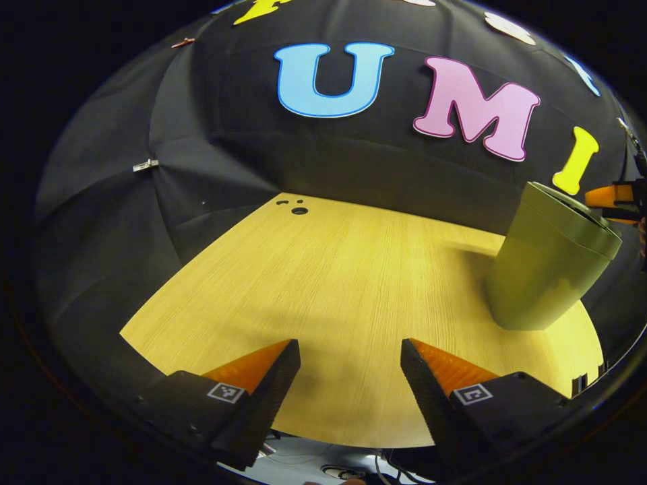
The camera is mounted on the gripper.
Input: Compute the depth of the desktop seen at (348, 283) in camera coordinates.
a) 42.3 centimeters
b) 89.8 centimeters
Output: a
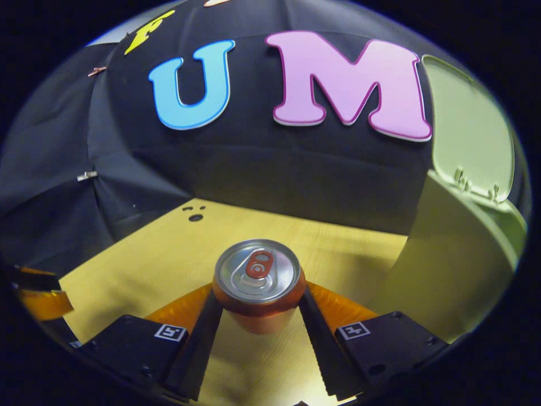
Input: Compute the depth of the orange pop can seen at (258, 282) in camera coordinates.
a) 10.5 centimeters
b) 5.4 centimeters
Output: a
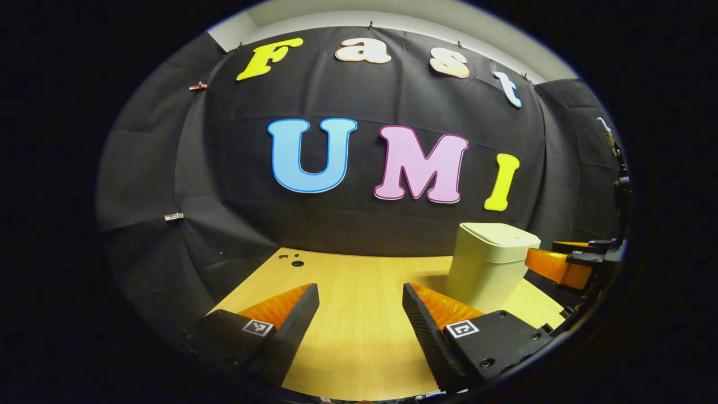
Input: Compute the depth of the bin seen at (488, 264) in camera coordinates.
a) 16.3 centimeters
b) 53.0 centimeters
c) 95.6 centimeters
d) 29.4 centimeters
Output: d
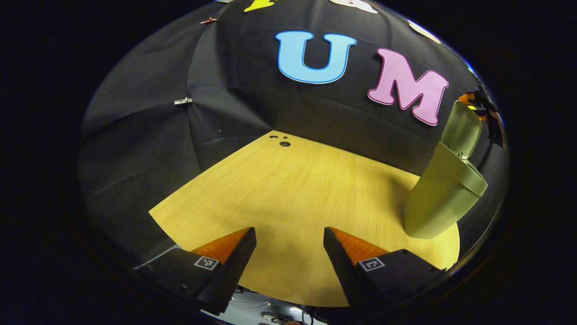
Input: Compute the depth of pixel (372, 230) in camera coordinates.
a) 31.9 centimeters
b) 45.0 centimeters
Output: a
